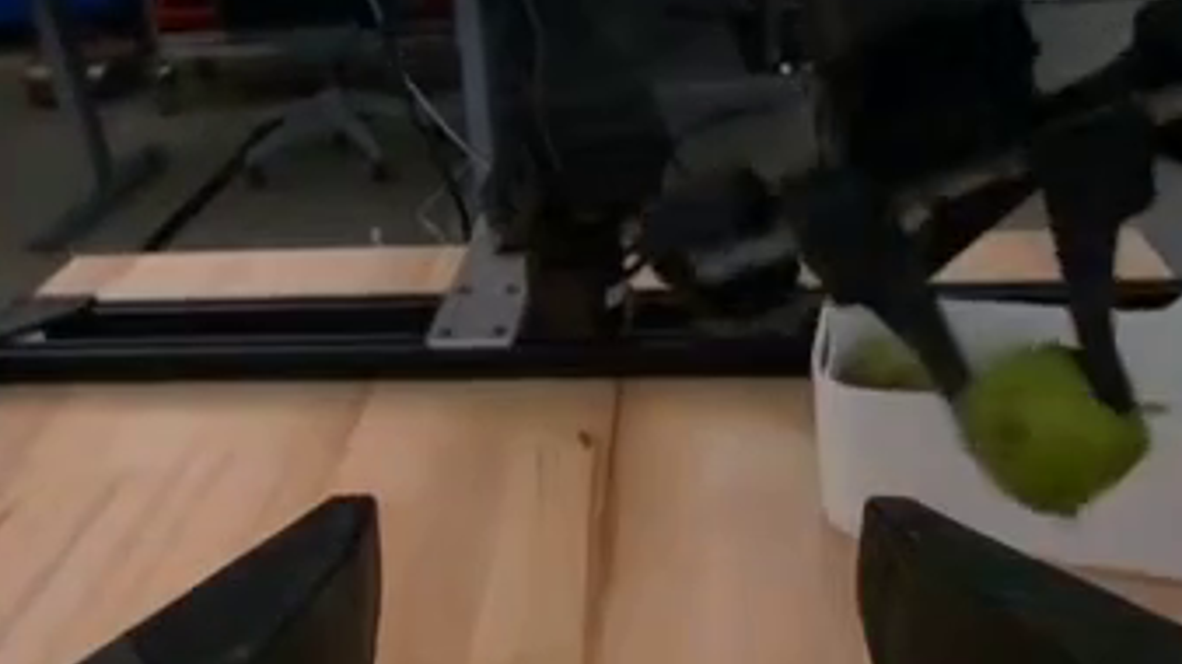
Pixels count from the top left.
**width check, the green fruit at pixel (1061, 449) vs 3 cm: is it wider
Write 1 for yes and 0 for no.**
1

